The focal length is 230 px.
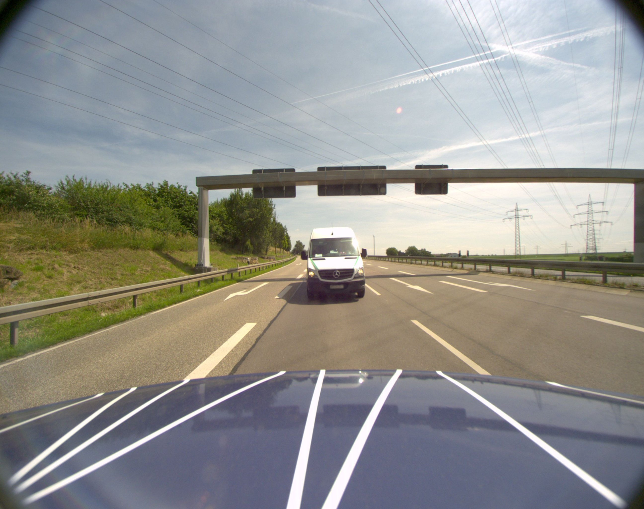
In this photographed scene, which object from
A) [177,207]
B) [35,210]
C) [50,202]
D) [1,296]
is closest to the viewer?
[1,296]

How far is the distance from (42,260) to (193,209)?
14778 millimetres

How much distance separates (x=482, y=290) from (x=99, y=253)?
16.6 metres

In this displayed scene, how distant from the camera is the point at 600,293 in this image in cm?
726

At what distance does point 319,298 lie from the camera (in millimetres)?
8292

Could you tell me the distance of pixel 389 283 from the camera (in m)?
11.5

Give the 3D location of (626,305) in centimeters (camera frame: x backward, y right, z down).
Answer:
(-600, 804, 128)

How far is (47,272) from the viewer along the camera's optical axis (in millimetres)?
7774

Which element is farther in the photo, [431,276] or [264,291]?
[431,276]

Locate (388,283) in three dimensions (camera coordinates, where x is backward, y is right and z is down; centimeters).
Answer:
(-1176, 339, 135)

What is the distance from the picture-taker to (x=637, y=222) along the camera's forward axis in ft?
47.8

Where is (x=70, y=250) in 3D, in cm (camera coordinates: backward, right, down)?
(-916, -1024, -27)

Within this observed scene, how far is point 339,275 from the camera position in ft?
23.1

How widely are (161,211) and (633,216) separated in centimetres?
3285

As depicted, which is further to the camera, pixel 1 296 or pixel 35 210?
pixel 35 210

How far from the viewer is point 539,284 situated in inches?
366

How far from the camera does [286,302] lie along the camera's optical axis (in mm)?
7831

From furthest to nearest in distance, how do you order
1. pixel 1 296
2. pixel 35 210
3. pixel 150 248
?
pixel 150 248 → pixel 35 210 → pixel 1 296

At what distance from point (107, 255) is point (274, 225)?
1043 inches

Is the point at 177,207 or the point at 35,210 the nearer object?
the point at 35,210

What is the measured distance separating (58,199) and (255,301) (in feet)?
36.5

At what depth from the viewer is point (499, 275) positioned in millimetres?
11963

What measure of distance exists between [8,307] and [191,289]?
5.99 m
